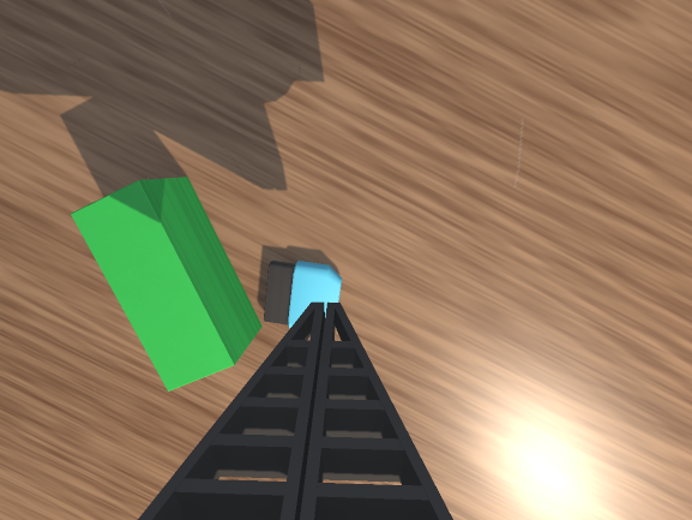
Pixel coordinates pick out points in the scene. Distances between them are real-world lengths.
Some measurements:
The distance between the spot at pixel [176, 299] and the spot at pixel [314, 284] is 2.1 inches.
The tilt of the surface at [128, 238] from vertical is 90°.
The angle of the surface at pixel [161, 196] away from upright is 0°.
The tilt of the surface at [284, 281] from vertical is 89°.
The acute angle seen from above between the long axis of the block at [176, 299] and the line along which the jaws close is 65°.
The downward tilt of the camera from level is 76°.
